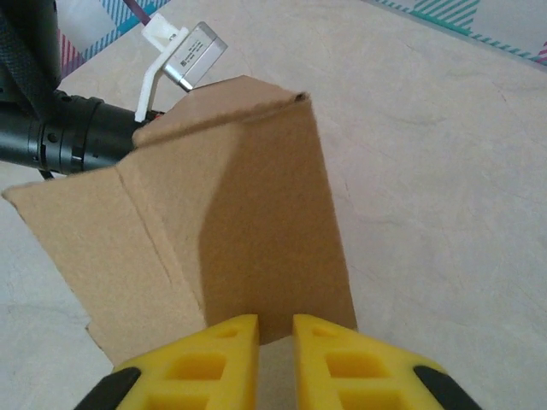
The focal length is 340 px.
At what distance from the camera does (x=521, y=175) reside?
330 millimetres

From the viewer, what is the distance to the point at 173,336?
10.1cm

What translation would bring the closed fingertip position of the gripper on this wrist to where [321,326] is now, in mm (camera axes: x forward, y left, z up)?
(-11, -11, 5)

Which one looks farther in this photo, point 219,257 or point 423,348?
point 423,348

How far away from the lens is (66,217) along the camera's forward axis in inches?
3.34

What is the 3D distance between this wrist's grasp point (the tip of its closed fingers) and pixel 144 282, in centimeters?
3.9

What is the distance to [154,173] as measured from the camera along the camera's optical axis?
76 millimetres

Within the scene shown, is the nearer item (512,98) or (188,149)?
(188,149)

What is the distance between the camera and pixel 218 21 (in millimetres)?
558

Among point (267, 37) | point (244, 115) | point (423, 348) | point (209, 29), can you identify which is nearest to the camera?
point (244, 115)

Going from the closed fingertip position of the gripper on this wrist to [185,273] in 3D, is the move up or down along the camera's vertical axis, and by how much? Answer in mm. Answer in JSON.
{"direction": "up", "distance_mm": 17}

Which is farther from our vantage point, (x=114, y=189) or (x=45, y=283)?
(x=45, y=283)

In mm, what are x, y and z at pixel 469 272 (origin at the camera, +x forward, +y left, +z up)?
(301, -181, -60)

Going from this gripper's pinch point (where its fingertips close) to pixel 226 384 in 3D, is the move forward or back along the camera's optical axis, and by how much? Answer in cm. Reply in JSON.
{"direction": "back", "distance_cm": 3.3}

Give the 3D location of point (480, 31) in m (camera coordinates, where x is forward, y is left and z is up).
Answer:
(0.430, -0.273, 0.227)

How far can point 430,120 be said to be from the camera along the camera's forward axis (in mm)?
382

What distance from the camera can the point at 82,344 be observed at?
35.1 centimetres

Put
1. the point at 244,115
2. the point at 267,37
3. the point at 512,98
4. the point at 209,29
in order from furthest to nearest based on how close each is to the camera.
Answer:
the point at 267,37 → the point at 512,98 → the point at 209,29 → the point at 244,115

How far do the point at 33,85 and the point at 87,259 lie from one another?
0.147 m

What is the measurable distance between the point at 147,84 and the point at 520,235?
34.0 centimetres

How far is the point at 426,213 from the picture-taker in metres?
0.334

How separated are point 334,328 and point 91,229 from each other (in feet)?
0.217

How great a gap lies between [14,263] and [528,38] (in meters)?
0.685

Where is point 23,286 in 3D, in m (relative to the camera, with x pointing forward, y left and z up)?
(0.401, 0.297, -0.097)

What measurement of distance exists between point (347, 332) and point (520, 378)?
27.4cm

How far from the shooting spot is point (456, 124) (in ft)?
1.221

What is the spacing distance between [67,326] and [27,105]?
26.8 cm
